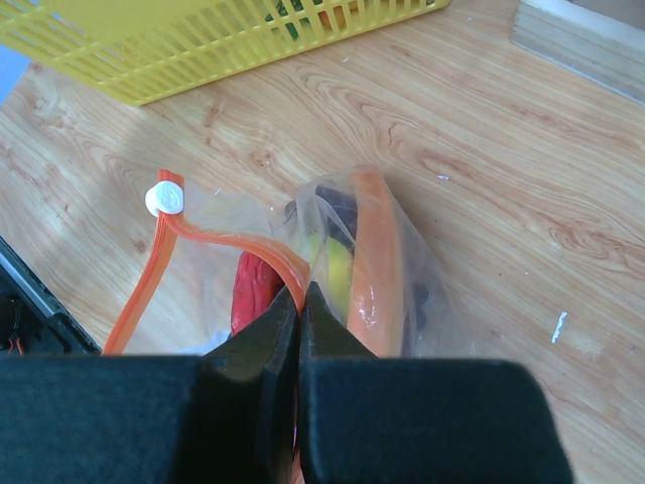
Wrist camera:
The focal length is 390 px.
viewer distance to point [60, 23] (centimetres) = 32
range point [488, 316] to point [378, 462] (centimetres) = 33
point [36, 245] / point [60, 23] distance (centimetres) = 29
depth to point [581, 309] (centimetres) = 31
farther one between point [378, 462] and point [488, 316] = point [488, 316]
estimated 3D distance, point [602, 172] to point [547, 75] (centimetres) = 10
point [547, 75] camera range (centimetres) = 35
